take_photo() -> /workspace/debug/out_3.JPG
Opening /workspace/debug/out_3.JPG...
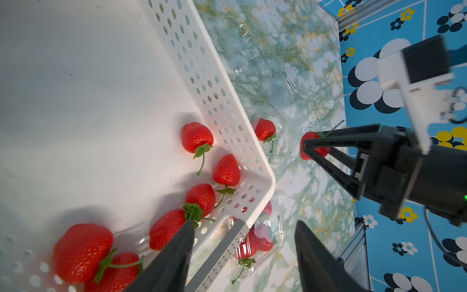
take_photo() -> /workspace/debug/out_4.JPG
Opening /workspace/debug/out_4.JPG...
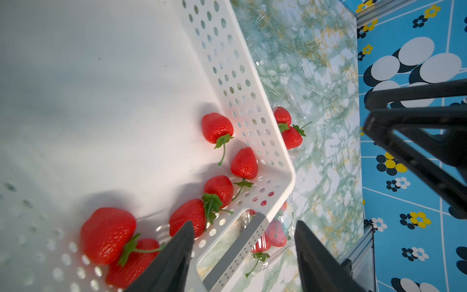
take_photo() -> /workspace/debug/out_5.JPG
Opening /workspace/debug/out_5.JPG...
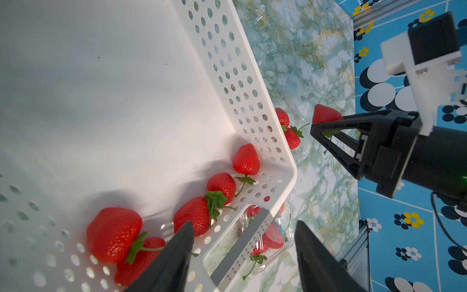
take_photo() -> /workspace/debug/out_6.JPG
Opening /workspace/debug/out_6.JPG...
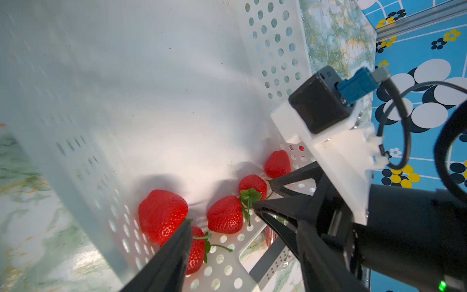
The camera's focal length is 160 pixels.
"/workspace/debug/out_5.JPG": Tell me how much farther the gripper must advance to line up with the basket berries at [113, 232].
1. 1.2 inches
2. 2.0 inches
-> 1
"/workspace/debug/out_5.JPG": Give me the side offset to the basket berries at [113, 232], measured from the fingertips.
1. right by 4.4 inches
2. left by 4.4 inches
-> 2
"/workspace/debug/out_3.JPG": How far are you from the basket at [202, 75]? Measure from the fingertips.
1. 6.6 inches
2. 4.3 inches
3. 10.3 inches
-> 1
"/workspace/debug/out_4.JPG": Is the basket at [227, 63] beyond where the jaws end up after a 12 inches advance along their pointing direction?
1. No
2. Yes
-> 1
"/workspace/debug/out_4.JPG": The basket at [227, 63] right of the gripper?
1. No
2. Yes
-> 1
